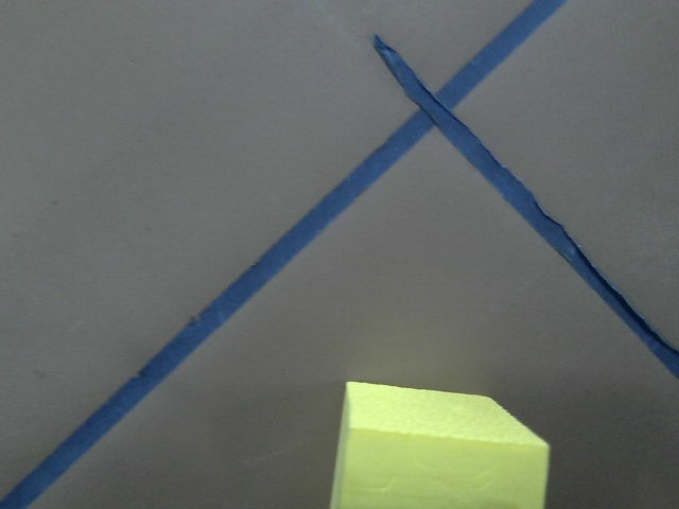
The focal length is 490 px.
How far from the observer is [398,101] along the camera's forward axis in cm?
20.6

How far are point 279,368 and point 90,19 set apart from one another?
6.53 inches

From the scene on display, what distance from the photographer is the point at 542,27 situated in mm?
207

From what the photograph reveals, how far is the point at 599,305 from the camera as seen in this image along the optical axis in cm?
20.3

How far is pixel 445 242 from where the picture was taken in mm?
204

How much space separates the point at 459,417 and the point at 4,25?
0.784ft

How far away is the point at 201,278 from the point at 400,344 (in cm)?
8.6

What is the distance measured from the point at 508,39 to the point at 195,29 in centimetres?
13.1

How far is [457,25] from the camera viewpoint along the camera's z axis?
0.679 feet

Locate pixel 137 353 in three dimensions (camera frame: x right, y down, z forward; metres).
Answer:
(-0.083, 0.040, 0.203)

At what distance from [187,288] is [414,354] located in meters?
0.097

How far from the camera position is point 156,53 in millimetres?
206

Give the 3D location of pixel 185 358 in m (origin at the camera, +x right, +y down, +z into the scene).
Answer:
(-0.064, 0.042, 0.202)

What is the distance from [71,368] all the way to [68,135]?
9.7 centimetres

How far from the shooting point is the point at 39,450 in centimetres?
20.1

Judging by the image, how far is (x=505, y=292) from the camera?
20.3 centimetres

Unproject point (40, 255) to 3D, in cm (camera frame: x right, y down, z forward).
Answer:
(-12.4, -0.1, 20.3)

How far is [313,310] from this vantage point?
0.203 meters
